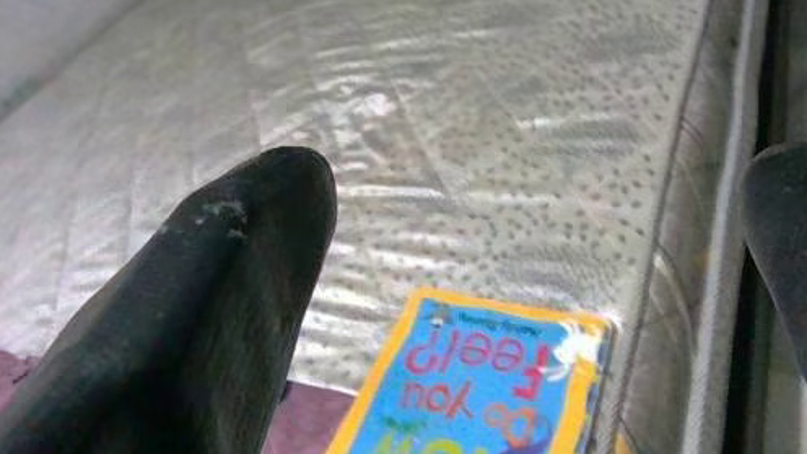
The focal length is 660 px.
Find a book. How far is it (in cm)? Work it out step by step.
Position in the image: (464, 433)
Endpoints: (352, 405), (587, 442)
Apparent span = √((587 - 352)² + (442 - 405)²) = 238 px
Physical span ≈ 16.7 cm
Depth = focal length × physical span / apparent span = 660 × 16.7 / 238 = 46.3 cm
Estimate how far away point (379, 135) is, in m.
0.756
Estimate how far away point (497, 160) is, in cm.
65.2
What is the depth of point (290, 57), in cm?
98.7
